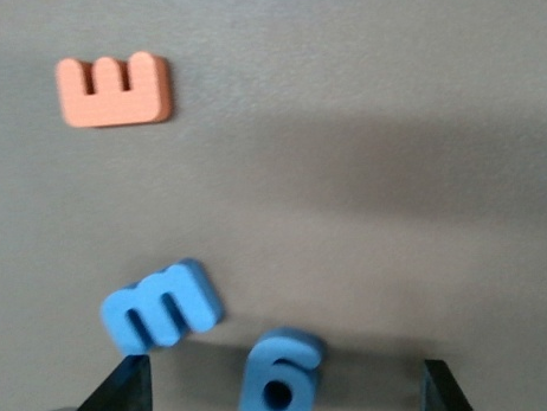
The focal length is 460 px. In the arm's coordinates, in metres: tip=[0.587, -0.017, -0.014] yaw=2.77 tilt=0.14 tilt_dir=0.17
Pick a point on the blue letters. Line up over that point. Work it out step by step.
Blue letters: pixel (280, 376)
Spot straight below the gripper: (286, 381)
Offset right in the image ≈ 0.001 m
Offset up in the image ≈ 0.010 m
Image right, in the arm's axes = (cos(yaw), sin(yaw)) = (cos(2.77), sin(2.77)) = (-0.932, 0.363)
Image up, in the arm's axes = (-sin(yaw), cos(yaw)) = (-0.363, -0.932)
Move = offset right × image right + offset up × image up = 0.001 × (-0.932, 0.363) + 0.010 × (-0.363, -0.932) = (-0.005, -0.009) m
New position = tip + move = (0.587, -0.017) + (-0.005, -0.009) = (0.582, -0.026) m
Length of the move = √((-0.005)² + (-0.009)²) = 0.010 m
Lined up already (within 0.02 m)? 0.010 < 0.02, so yes
